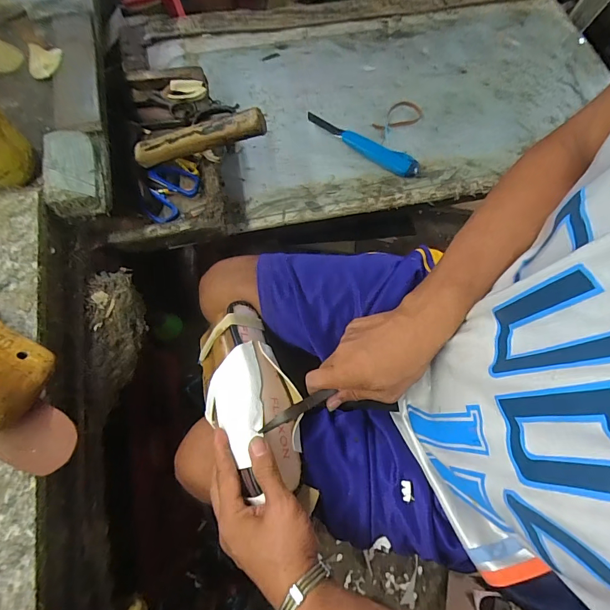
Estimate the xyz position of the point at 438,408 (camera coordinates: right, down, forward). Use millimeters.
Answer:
(139, 108, 386)

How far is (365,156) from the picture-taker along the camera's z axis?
65.6cm

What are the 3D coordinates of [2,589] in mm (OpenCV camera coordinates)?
(-245, 231, 301)

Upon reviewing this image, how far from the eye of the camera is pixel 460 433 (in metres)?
0.35

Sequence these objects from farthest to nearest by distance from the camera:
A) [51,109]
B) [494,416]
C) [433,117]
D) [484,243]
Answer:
1. [433,117]
2. [51,109]
3. [484,243]
4. [494,416]

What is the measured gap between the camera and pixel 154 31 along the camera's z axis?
0.73m

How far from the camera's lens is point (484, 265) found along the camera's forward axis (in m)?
0.37

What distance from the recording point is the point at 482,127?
2.268 ft

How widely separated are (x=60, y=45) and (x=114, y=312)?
395mm

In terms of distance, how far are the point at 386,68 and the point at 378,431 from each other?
68.4cm

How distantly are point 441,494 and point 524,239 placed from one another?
0.921 feet

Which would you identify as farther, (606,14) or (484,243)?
(606,14)

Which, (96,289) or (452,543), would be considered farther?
(96,289)

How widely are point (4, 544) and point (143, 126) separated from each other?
557 mm

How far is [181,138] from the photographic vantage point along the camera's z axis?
0.52 meters

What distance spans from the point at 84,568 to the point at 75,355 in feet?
0.71

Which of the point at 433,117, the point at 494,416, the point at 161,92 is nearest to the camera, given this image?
the point at 494,416

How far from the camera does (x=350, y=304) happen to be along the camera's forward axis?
0.49 metres

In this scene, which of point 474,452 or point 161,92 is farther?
point 161,92

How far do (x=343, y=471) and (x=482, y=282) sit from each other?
0.26m

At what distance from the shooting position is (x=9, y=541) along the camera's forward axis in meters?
0.31

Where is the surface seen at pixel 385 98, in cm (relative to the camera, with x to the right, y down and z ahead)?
(15.2, -38.8, 70.0)

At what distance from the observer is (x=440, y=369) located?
398mm
